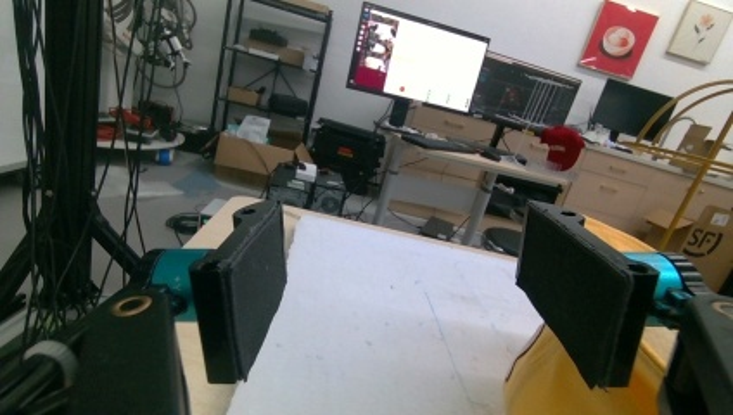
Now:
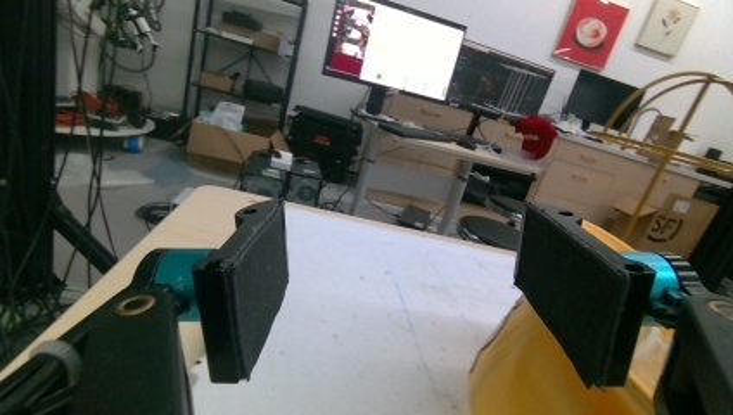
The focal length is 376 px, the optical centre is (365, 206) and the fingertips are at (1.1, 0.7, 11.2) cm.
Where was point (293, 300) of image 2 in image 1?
[325, 307]
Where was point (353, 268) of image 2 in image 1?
[383, 278]
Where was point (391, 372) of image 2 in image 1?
[425, 380]
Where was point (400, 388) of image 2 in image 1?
[434, 395]
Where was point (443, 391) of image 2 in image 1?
[477, 400]
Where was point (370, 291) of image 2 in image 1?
[401, 300]
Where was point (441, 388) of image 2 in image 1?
[475, 397]
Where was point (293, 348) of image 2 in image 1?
[328, 353]
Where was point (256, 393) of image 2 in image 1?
[295, 395]
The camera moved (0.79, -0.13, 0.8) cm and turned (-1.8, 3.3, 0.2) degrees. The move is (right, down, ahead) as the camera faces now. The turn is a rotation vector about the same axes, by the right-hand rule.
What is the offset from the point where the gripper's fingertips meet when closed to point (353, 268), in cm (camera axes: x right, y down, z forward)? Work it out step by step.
Same point in image 1: (383, 278)
Lens distortion: small
With the camera's turn undone = (383, 278) rotated by (1.8, -3.3, -0.2) degrees = (362, 266)
Parallax in x = 362 - 353 = 9 px, too small to triangulate
Depth ≈ 34.3 cm
Right of the camera = (x - centre x) * depth / focal length = (353 - 365) * 34.3 / 376 = -1.1 cm
Down from the camera = (y - centre y) * depth / focal length = (268 - 206) * 34.3 / 376 = 5.7 cm
Offset = (right, down, depth) - fingertips = (-1.1, 5.7, 34.3) - (1.1, 0.7, 11.2) = (-2.2, 5.0, 23.1) cm
Would the fingertips close on that exact spot? no
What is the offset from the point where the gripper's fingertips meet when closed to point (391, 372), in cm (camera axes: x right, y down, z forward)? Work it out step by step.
Same point in image 1: (425, 380)
Lens distortion: small
With the camera's turn undone = (425, 380) rotated by (1.8, -3.3, -0.2) degrees = (403, 364)
Parallax in x = 403 - 391 = 12 px
Pixels from centre = 403 - 365 = 38 px
Depth = (focal length * move right - pixels from centre * move ahead) / parallax = (376 * 0.79 - 38 * 0.8) / 12 = (297.04 - 30.4) / 12 = 266.64 / 12 = 22.2 cm
Right of the camera = (x - centre x) * depth / focal length = (391 - 365) * 22.2 / 376 = 1.5 cm
Down from the camera = (y - centre y) * depth / focal length = (372 - 206) * 22.2 / 376 = 9.8 cm
Offset = (right, down, depth) - fingertips = (1.5, 9.8, 22.2) - (1.1, 0.7, 11.2) = (0.4, 9.1, 11.0) cm
Would the fingertips close on that exact spot? no
